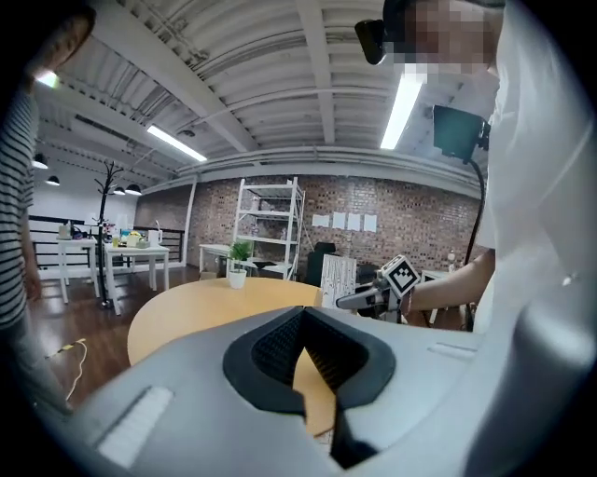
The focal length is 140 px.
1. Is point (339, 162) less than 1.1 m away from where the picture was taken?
No
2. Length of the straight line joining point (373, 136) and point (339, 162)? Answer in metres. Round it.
Straight line: 0.8 m.
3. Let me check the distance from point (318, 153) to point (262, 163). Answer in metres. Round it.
I get 1.4 m.
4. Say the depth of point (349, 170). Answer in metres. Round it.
Depth: 2.5 m.
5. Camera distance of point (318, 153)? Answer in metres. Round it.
That's 2.3 m.
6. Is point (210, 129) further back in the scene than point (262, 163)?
No
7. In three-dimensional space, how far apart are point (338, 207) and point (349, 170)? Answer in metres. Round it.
My estimate is 0.8 m.
